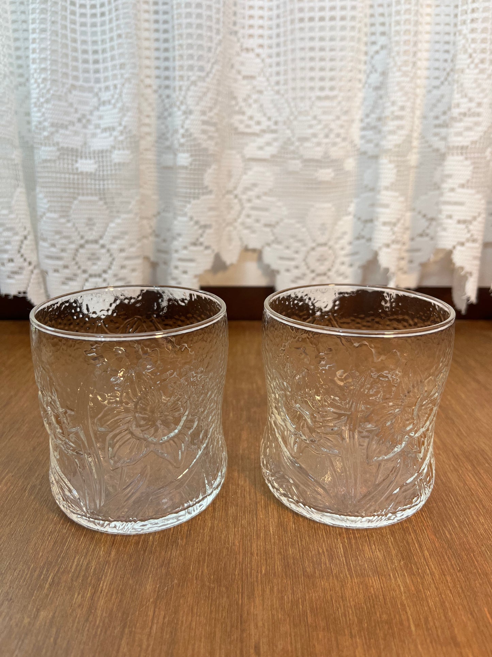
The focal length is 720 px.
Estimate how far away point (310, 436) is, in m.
0.31
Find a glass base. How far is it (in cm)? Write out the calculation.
Pixel: (140, 524)
Opposite edges: (71, 519), (215, 496)
Apparent size = √((215 − 71)² + (519 − 496)²) = 146 px
True size ≈ 6.1 cm
Depth = focal length × true size / apparent size = 720 × 6.1 / 146 = 30.1 cm
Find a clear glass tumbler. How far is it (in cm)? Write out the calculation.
Pixel: (132, 404)
Opposite edges: (126, 287), (138, 532)
Apparent size = √((138 − 126)² + (532 − 287)²) = 245 px
True size ≈ 10.2 cm
Depth = focal length × true size / apparent size = 720 × 10.2 / 245 = 30.0 cm
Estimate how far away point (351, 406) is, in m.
0.30
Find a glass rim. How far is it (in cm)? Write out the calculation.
Pixel: (127, 336)
Opposite edges: (29, 318), (225, 309)
Apparent size = √((225 − 29)² + (318 − 309)²) = 196 px
True size ≈ 7.8 cm
Depth = focal length × true size / apparent size = 720 × 7.8 / 196 = 28.7 cm
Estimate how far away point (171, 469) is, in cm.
31.1
